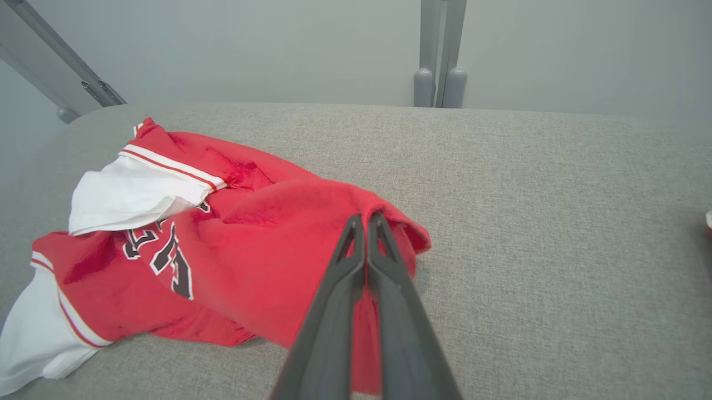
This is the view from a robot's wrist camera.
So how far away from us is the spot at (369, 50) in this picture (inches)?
22.5 in or so.
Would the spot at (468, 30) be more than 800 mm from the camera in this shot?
no
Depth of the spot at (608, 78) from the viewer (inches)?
Somewhere near 19.7 in.
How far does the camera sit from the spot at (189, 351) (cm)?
Its depth is about 20.7 cm.
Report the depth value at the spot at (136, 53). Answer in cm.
70.2 cm from the camera.
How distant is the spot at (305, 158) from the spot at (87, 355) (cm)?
25.9 cm
